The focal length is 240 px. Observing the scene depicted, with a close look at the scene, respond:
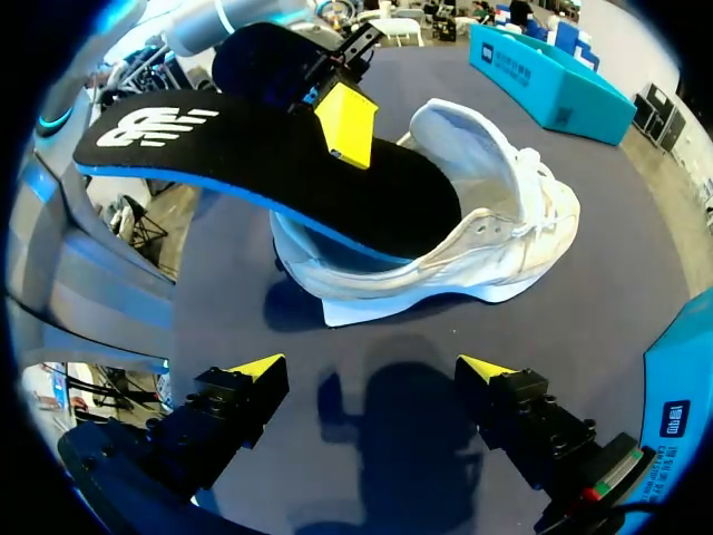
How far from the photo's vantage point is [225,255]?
26.1 cm

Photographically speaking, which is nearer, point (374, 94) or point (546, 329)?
point (546, 329)

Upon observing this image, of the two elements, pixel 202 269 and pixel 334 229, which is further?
pixel 202 269

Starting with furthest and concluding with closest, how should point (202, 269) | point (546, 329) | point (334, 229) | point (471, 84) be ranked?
point (471, 84) → point (202, 269) → point (546, 329) → point (334, 229)

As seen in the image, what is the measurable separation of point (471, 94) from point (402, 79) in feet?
0.510

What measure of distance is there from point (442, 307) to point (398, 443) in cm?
13.0

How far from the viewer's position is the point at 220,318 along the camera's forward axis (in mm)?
230

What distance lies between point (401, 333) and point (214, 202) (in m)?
0.347

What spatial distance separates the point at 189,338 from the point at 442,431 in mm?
306

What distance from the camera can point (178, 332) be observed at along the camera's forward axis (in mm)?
231

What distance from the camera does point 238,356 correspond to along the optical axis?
210 mm

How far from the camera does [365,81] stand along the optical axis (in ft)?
1.293

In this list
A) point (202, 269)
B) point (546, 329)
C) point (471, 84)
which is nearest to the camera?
point (546, 329)

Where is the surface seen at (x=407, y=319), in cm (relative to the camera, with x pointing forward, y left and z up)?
(20.4, -3.1, -4.0)

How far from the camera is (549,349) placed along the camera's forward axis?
0.561 ft

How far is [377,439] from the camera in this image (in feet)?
0.549

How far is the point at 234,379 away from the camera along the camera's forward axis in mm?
72

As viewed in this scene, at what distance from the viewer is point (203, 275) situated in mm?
256

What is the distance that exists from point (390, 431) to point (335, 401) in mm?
55

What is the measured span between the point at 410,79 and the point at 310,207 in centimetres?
51.3

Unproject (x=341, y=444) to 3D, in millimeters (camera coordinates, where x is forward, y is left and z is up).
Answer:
(169, 27, -152)

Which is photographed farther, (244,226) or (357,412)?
(244,226)

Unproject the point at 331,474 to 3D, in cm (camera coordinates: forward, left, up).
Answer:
(15.7, 3.8, -18.6)
